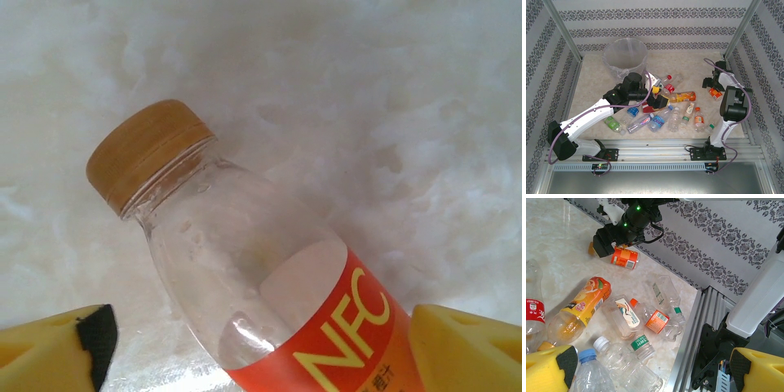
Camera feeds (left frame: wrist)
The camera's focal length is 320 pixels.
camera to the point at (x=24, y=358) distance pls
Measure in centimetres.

6.3 cm

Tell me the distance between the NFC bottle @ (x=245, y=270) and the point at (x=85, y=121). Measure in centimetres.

9.3 cm

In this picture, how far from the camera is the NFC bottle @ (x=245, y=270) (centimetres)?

8.8 cm

